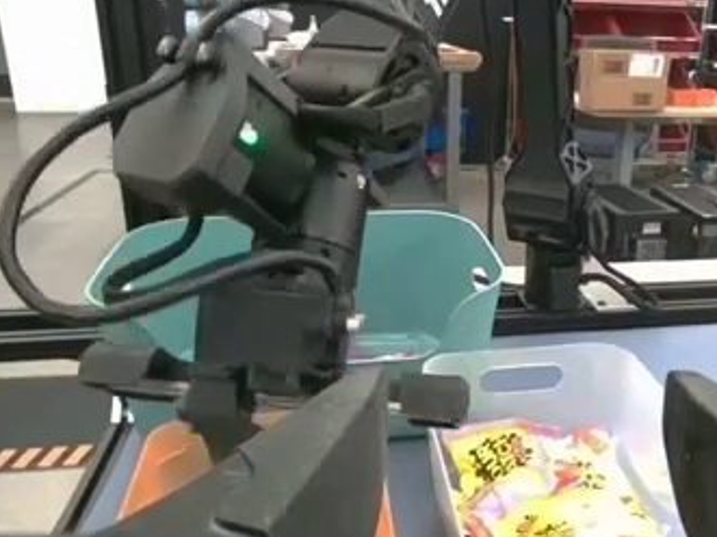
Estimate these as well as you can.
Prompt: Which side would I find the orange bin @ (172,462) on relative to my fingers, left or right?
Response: left

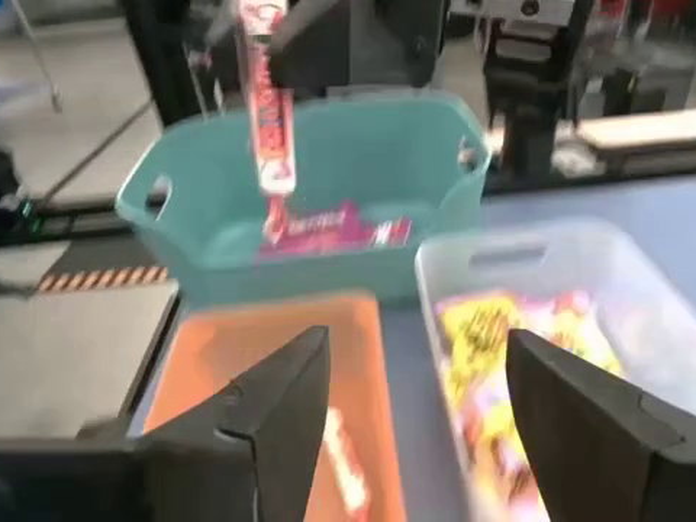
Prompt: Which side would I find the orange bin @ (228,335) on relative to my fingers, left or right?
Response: left

